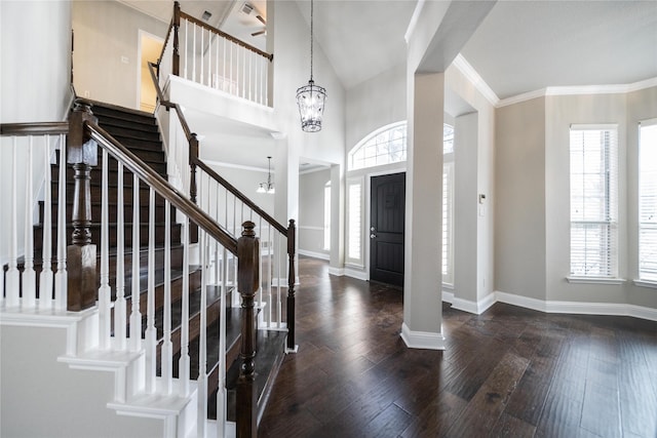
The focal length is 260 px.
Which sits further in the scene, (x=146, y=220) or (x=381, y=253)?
(x=381, y=253)

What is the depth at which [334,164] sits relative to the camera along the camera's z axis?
533 cm

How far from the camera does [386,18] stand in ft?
12.0

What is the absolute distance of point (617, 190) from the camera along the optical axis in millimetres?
3207

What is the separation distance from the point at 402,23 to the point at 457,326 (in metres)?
4.05

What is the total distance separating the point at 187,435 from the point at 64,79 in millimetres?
3648

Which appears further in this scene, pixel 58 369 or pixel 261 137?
pixel 261 137

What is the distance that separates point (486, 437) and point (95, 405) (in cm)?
198

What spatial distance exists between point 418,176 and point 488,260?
205 cm

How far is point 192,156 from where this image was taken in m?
2.54

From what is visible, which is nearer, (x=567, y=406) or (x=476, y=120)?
(x=567, y=406)

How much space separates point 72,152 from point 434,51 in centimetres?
249

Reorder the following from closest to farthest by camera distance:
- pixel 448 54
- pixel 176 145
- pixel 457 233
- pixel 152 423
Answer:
pixel 152 423
pixel 448 54
pixel 176 145
pixel 457 233

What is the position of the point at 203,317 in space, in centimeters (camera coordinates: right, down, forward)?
(-57, 45, 116)

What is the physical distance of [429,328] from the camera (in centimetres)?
243

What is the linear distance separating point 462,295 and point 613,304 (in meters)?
1.83

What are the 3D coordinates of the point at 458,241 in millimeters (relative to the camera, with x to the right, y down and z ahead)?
(1770, 308, 3490)

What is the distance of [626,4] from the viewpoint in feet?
6.92

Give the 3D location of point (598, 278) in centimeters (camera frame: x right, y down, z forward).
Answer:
(347, 76, 329)

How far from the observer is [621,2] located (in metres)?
2.10

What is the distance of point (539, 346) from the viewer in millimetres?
2463

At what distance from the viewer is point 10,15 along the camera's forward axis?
1545 millimetres

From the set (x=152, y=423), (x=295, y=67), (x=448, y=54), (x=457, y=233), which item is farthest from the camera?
(x=295, y=67)
